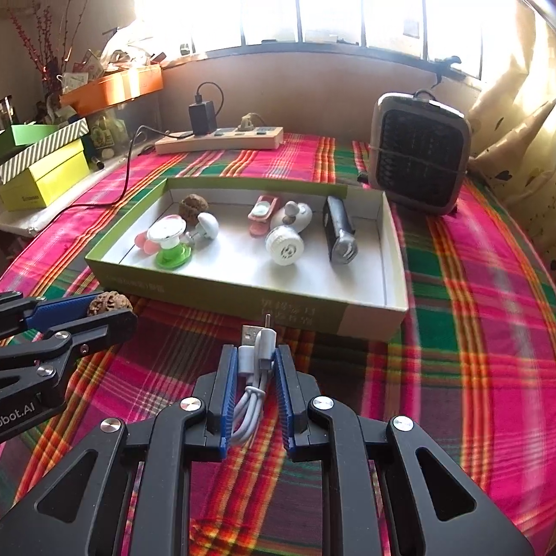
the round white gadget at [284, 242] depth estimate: 194 mm.
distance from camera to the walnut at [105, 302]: 136 mm.
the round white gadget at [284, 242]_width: 27 mm.
